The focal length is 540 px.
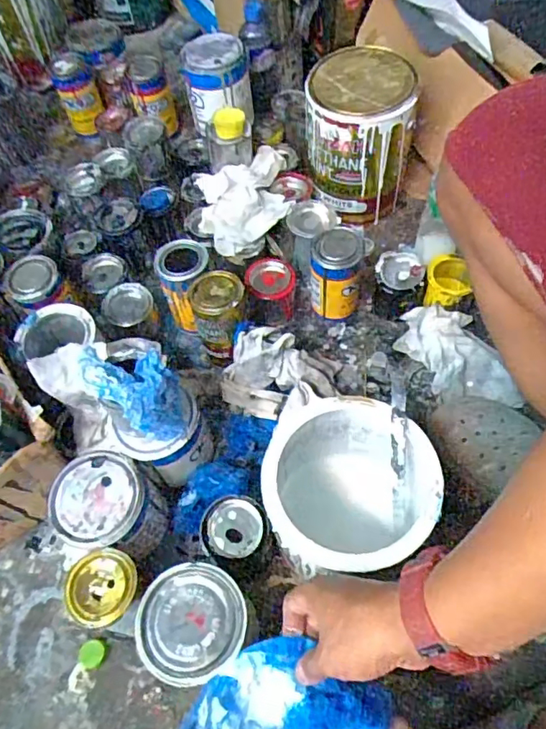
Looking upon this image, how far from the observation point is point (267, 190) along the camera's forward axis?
2.797 ft

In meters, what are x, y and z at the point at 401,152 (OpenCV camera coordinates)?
(0.192, -0.316, 0.802)

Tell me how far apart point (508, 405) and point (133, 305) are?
540 millimetres

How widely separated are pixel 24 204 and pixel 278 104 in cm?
47.3

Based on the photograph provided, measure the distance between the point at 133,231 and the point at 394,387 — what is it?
1.684 ft

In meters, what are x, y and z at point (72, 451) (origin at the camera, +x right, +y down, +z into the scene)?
(-0.256, 0.112, 0.690)

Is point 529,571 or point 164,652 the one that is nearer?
point 529,571

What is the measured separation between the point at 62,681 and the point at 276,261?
1.953 ft

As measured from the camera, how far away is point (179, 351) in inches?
31.63

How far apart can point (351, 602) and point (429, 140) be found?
75.6 cm

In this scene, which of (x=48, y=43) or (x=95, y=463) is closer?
(x=95, y=463)

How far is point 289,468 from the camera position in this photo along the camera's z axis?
0.651 meters

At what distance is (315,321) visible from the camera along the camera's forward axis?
2.699 ft

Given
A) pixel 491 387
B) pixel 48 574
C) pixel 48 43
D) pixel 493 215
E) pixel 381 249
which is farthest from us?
pixel 48 43

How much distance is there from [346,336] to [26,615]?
0.559m

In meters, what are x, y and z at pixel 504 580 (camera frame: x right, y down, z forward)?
(0.128, 0.119, 0.297)

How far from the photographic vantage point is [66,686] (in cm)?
61.1

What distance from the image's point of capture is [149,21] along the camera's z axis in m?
1.290

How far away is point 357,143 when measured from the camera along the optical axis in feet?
2.516

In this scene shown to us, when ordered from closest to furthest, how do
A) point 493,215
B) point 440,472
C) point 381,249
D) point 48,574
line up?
point 493,215 → point 440,472 → point 48,574 → point 381,249

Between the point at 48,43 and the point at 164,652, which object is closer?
the point at 164,652

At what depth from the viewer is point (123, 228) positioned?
0.822m

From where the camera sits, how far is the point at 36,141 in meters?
1.021
